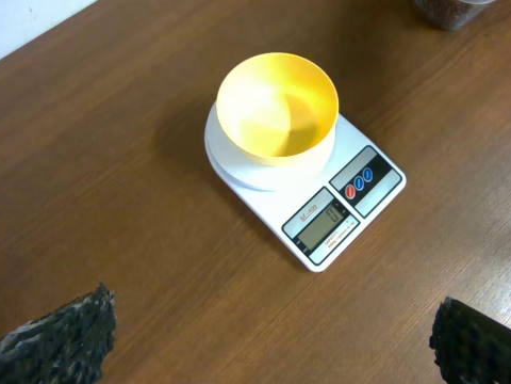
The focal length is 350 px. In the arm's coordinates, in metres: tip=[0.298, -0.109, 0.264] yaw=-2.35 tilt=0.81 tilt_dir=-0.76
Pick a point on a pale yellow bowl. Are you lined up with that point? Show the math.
Pale yellow bowl: pixel (277, 96)
Going straight down, the gripper lands at: (281, 319)
Offset right in the image: about -0.006 m
Offset up in the image: about 0.236 m
Image right, in the arm's axes = (cos(yaw), sin(yaw)) = (cos(-2.35), sin(-2.35)) = (-0.703, -0.711)
Image up, in the arm's axes = (-sin(yaw), cos(yaw)) = (0.711, -0.703)
Move = offset right * image right + offset up * image up = -0.006 * (-0.703, -0.711) + 0.236 * (0.711, -0.703) = (0.172, -0.162) m
New position = tip + move = (0.298, -0.109) + (0.172, -0.162) = (0.470, -0.271) m
Distance to move = sqrt(0.172^2 + (-0.162)^2) = 0.236 m
Lined up (within 0.02 m)? 0.236 >= 0.02, so no
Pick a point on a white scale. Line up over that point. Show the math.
White scale: pixel (317, 204)
Going straight down, the gripper lands at: (281, 319)
Offset right in the image: about 0.038 m
Offset up in the image: about 0.116 m
Image right, in the arm's axes = (cos(yaw), sin(yaw)) = (cos(-2.35), sin(-2.35)) = (-0.703, -0.711)
Image up, in the arm's axes = (-sin(yaw), cos(yaw)) = (0.711, -0.703)
Move = offset right * image right + offset up * image up = 0.038 * (-0.703, -0.711) + 0.116 * (0.711, -0.703) = (0.056, -0.109) m
New position = tip + move = (0.298, -0.109) + (0.056, -0.109) = (0.354, -0.218) m
Distance to move = sqrt(0.056^2 + (-0.109)^2) = 0.123 m
Lined up to begin with (within 0.02 m)? 0.123 >= 0.02, so no
